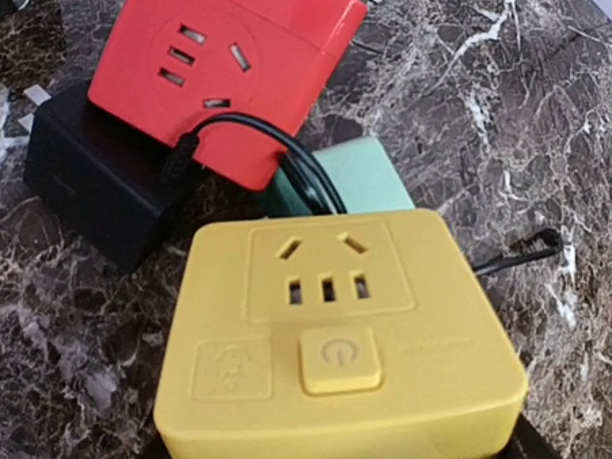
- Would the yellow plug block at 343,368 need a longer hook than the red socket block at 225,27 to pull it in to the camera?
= no
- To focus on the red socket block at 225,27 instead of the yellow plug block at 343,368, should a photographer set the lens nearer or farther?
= farther
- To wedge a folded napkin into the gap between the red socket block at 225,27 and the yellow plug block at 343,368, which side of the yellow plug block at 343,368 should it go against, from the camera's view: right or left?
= left
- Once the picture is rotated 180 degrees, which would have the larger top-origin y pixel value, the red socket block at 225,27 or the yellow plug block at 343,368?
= the red socket block
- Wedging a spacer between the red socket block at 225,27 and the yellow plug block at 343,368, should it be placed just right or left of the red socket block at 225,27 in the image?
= right
